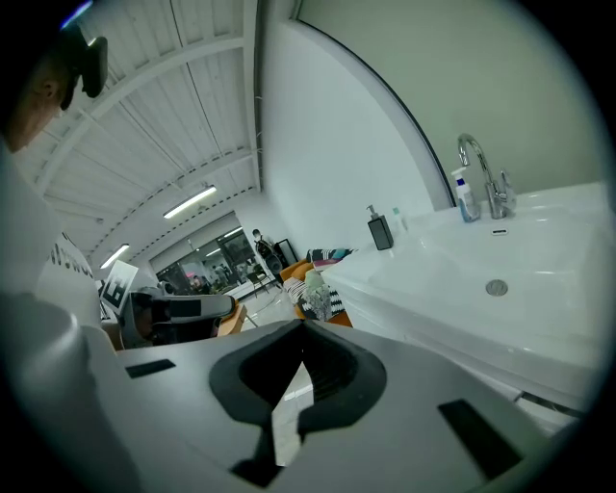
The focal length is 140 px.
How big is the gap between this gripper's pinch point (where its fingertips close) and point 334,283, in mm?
413

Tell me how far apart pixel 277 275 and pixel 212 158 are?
281.1cm

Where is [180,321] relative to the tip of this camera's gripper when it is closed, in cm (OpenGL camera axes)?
(-14.0, -3.3, -2.2)

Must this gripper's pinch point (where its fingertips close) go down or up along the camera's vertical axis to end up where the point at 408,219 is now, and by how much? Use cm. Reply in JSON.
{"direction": "up", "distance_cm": 19.3}

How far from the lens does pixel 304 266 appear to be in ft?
6.71

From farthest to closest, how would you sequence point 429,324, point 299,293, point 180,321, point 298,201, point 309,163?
point 298,201 → point 299,293 → point 309,163 → point 429,324 → point 180,321

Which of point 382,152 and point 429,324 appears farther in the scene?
point 382,152

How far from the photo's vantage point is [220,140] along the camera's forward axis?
180.2 centimetres

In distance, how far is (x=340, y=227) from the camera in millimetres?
1274

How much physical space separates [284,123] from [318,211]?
0.98 meters

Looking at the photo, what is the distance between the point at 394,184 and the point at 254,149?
99.52 inches

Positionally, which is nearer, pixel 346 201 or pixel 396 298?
pixel 396 298

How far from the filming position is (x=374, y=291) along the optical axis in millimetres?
307

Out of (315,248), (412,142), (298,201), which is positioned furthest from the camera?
(315,248)

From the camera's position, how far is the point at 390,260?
0.45 m

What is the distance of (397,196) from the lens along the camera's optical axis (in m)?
0.63

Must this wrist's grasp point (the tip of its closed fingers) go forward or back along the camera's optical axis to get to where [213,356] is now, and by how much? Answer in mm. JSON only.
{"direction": "back", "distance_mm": 50}

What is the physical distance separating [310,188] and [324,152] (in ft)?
1.62

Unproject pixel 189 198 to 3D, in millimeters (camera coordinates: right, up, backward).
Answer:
(-2137, 896, -2178)

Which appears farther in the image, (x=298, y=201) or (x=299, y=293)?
(x=298, y=201)

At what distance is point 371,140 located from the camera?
58.5 cm

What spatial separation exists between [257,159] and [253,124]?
2.867 feet

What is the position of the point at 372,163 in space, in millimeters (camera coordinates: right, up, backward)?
(347, 437, -652)

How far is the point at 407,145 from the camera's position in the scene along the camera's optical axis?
18.15 inches

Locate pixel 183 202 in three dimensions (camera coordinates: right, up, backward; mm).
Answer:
(-2248, 827, -2150)

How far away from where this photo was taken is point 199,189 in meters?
2.55

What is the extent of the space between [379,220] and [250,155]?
2754 millimetres
